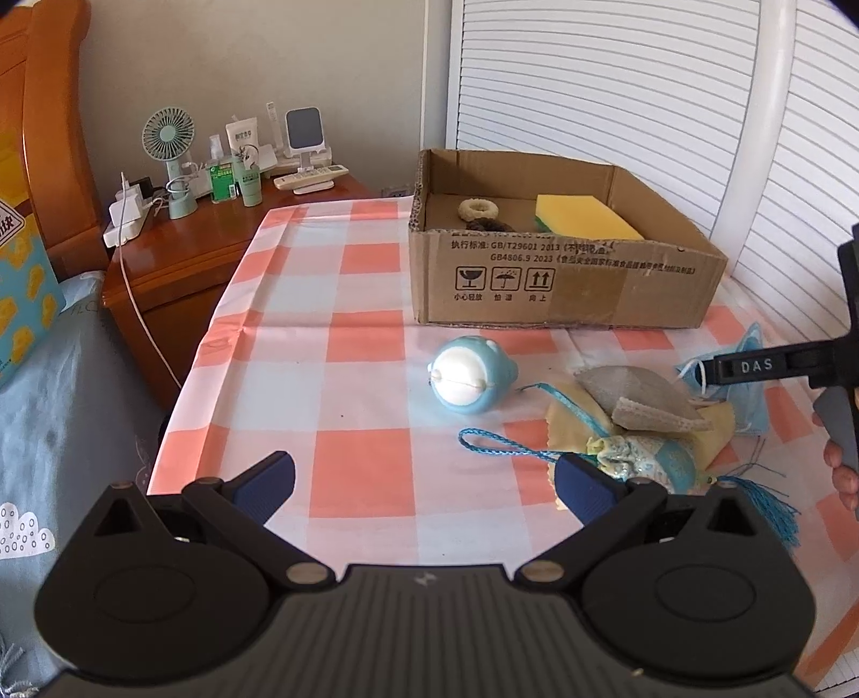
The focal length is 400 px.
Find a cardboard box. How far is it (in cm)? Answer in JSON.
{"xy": [563, 289], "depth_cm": 27.2}
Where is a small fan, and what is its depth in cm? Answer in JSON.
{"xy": [167, 140], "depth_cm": 51.8}
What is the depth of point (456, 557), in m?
0.177
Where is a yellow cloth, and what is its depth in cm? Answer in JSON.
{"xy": [720, 429], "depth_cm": 20.7}
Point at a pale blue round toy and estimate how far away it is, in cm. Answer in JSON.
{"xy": [470, 373], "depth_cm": 21.3}
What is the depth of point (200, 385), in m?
0.249
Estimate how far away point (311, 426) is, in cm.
23.1
